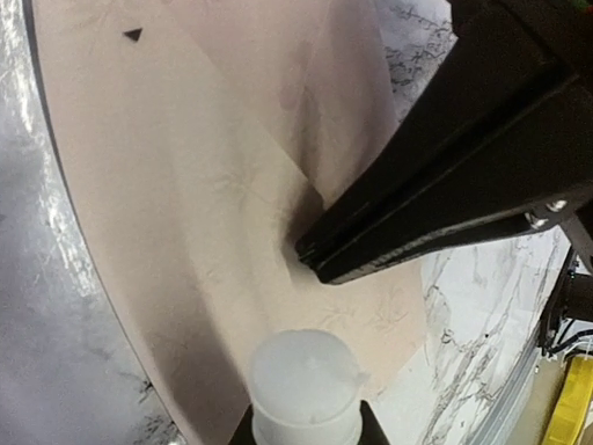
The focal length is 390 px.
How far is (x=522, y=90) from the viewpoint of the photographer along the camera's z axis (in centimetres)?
6.7

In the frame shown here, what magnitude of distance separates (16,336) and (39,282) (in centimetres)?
1.3

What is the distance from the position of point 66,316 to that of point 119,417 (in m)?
0.029

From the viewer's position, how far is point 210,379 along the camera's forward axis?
0.312 ft

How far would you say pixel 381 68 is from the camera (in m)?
0.132

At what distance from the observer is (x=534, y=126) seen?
2.63 inches

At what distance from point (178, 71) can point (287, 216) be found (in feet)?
0.158

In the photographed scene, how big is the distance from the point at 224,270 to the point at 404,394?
0.383 feet

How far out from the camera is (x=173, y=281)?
8.7 centimetres

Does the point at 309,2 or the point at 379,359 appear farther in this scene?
the point at 379,359

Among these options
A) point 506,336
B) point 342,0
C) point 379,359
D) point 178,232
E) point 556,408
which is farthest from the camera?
point 556,408

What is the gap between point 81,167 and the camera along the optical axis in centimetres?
7.1

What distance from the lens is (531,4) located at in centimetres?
6.7

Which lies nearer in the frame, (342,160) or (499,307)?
(342,160)

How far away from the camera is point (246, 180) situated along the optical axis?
0.098 metres

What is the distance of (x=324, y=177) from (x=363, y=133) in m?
0.023

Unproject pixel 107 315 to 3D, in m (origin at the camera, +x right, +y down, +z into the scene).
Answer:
(-0.041, 0.020, 0.077)

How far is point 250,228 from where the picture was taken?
100 millimetres

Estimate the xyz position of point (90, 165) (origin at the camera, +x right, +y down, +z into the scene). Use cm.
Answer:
(-4.2, -1.2, 7.2)

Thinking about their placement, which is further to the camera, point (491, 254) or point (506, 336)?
point (506, 336)

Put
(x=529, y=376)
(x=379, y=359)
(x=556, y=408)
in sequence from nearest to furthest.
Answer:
1. (x=379, y=359)
2. (x=529, y=376)
3. (x=556, y=408)

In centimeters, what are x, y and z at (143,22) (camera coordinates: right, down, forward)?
(-3.4, -4.4, 7.5)
